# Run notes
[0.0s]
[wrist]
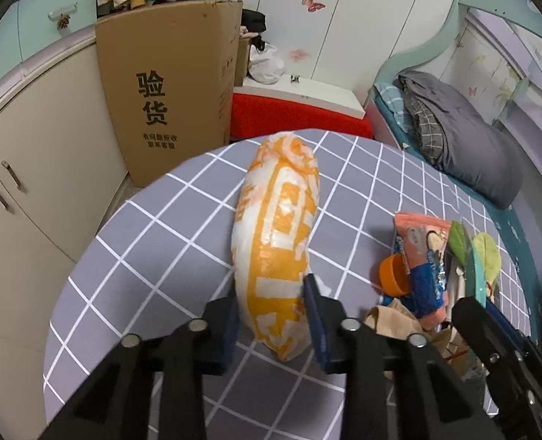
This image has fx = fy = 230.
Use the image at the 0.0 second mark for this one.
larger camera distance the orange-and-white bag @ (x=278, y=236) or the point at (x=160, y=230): the point at (x=160, y=230)
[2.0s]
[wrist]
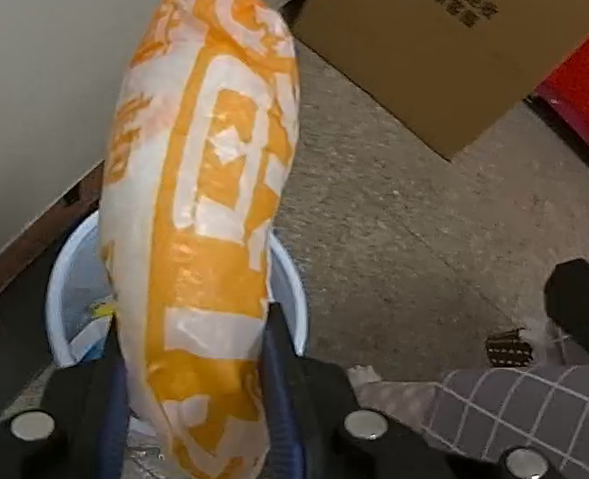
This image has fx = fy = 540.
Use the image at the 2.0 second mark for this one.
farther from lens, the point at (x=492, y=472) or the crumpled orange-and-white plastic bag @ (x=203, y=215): the crumpled orange-and-white plastic bag @ (x=203, y=215)
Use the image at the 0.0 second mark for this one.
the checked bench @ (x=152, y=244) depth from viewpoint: 133 mm
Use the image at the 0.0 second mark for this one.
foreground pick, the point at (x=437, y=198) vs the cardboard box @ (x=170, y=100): the point at (x=437, y=198)
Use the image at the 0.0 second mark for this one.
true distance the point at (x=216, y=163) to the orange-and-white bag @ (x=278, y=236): 105 mm
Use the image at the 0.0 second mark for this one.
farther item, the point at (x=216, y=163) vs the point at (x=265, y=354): the point at (x=216, y=163)
